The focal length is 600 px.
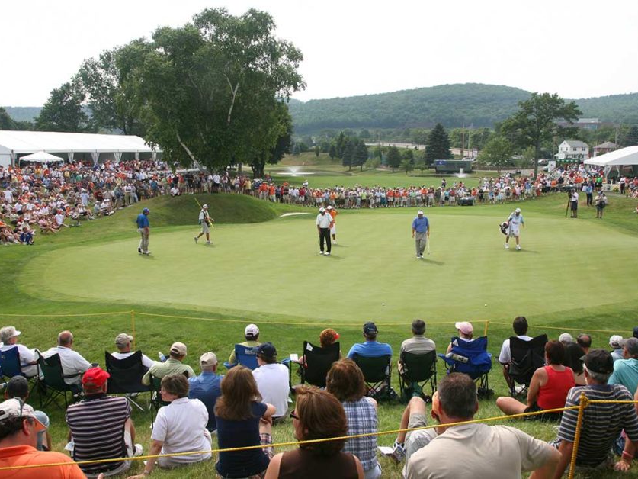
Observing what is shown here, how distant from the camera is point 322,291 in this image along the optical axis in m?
16.8

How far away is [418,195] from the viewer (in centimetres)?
5112

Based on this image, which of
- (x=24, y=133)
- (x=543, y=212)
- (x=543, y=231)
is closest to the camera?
(x=543, y=231)

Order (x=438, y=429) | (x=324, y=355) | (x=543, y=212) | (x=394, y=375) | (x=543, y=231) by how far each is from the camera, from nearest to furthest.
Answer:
(x=438, y=429), (x=324, y=355), (x=394, y=375), (x=543, y=231), (x=543, y=212)

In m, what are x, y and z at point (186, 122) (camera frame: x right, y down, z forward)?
(-9.27, -8.18, 42.24)

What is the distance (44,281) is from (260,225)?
52.9 ft

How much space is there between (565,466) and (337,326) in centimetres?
796

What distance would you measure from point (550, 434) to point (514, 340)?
322 cm

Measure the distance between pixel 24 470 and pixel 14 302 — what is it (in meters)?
13.7

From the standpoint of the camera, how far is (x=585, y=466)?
6018mm

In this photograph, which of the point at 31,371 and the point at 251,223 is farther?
the point at 251,223

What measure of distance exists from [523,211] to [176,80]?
26486 millimetres

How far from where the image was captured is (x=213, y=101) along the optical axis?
42.8 m

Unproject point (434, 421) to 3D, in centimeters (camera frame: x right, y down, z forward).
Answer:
(153, 242, 801)

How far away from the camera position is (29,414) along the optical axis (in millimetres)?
6425

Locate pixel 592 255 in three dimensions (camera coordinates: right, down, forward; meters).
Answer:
(10.11, 0.61, 22.13)

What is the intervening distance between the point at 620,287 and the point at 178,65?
32.7 m

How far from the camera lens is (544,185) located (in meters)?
53.8

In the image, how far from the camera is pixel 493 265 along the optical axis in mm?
20444

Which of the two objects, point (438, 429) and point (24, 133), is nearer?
point (438, 429)

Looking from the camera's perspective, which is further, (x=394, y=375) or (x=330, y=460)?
(x=394, y=375)

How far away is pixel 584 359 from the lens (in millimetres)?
6127

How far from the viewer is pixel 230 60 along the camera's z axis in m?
42.0
